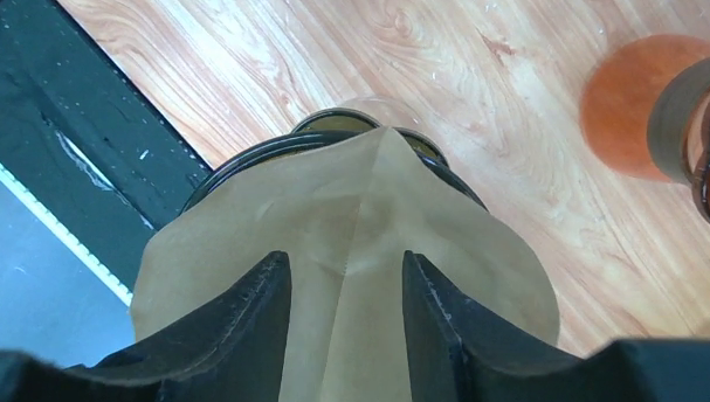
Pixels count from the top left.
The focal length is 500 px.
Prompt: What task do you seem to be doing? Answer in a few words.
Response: Placing a paper filter in a coffee dripper

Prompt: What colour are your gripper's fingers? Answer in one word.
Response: Black

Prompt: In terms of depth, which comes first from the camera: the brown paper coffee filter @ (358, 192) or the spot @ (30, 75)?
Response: The brown paper coffee filter

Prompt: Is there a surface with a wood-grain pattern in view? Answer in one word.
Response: Yes

